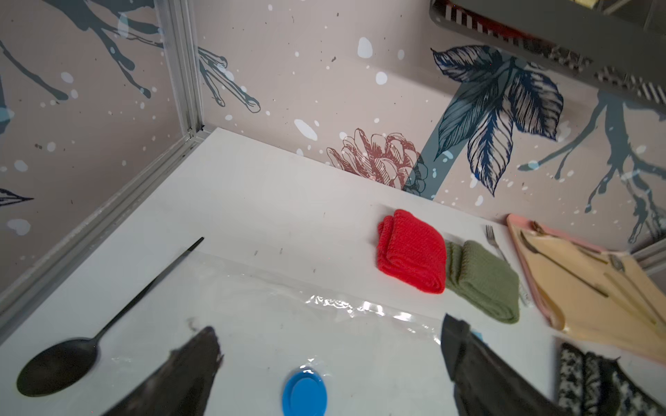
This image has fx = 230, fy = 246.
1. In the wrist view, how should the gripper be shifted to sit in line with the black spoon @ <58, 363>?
27.7 cm left, 15.4 cm down
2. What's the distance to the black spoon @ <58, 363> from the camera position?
approx. 23.6 cm
